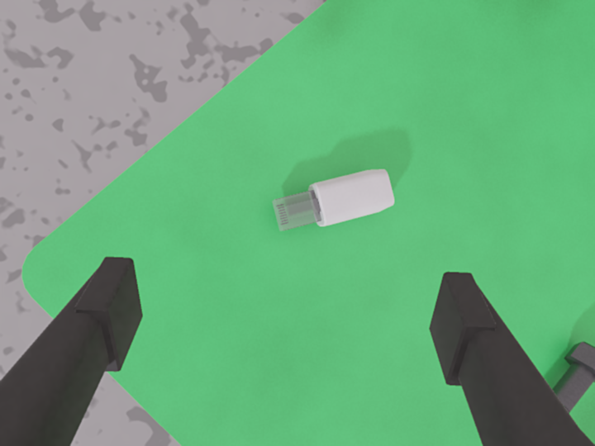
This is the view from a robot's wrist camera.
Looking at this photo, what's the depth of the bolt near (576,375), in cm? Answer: 19.2 cm
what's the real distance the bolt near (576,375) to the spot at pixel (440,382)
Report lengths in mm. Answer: 55 mm
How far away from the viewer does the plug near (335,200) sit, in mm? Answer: 170 mm
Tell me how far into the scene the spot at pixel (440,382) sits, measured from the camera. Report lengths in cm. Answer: 19.2 cm
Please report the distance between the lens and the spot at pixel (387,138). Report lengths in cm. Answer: 19.0 cm
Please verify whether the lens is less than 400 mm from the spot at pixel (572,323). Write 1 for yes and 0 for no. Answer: 1
